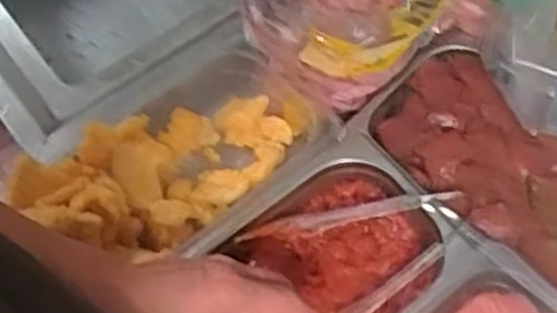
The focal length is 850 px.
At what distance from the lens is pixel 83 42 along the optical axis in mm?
1226

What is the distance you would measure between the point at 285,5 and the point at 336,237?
0.219 m

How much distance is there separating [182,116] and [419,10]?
0.895ft

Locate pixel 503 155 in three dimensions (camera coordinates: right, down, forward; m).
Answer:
(0.208, 0.000, 0.772)

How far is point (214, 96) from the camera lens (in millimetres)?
850

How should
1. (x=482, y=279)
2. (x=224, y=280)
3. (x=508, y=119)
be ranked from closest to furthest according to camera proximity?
1. (x=224, y=280)
2. (x=482, y=279)
3. (x=508, y=119)

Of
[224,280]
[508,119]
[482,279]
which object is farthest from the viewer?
[508,119]

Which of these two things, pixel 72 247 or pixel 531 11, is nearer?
pixel 72 247

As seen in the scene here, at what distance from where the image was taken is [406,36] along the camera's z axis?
2.310ft

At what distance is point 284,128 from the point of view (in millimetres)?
843

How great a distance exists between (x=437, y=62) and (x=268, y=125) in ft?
0.586

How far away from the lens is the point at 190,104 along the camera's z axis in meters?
0.860

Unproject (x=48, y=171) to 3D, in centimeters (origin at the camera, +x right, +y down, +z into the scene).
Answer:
(-20.6, 1.4, 78.3)

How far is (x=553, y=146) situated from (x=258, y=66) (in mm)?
295

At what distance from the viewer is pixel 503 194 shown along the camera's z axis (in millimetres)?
762

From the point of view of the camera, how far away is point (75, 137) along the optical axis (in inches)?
31.76

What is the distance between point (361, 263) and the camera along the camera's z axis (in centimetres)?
76.9

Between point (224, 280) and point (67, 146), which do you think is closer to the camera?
point (224, 280)

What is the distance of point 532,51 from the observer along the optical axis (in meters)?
0.712

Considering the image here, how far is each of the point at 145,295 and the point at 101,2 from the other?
2.579 ft

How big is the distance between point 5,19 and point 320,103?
37.2cm

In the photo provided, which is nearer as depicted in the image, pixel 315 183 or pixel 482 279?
pixel 482 279

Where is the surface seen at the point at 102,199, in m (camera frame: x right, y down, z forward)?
(-0.153, 0.037, 0.755)
